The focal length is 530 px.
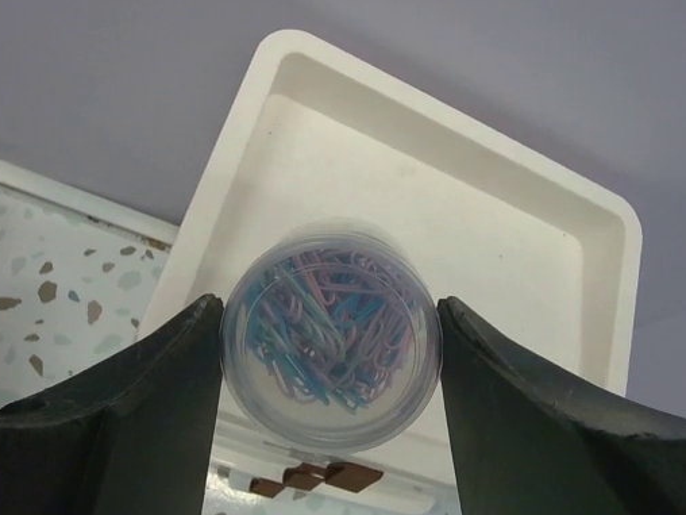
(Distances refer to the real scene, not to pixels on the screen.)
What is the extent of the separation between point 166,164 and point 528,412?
0.40m

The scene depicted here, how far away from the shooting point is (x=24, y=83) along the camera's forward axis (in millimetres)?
371

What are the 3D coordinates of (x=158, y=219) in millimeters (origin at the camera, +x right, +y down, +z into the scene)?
(-179, -37, 512)

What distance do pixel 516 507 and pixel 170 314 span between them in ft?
0.60

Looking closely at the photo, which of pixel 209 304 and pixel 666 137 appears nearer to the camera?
pixel 209 304

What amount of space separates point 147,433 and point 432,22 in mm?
253

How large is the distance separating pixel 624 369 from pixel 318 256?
250 millimetres

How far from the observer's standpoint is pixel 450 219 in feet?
1.09

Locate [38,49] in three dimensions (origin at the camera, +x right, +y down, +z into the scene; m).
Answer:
(-0.199, -0.136, 0.338)

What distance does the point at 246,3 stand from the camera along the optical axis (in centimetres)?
27.9

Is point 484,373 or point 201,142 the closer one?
point 484,373

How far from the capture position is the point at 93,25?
1.020 ft

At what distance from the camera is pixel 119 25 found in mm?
307

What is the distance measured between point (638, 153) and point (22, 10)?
1.260 ft

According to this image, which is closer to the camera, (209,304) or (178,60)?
(209,304)

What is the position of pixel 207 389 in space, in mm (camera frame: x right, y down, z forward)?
(-29, 29, 115)

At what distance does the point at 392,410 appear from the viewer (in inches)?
5.67

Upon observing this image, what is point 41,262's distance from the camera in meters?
0.45

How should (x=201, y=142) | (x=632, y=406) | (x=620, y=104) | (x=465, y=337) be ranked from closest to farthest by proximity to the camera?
(x=632, y=406)
(x=465, y=337)
(x=620, y=104)
(x=201, y=142)

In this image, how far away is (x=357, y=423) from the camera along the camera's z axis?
0.14m

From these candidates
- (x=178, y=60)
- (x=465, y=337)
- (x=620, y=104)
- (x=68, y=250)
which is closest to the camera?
(x=465, y=337)

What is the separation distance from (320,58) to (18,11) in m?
0.19

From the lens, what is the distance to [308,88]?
0.987ft
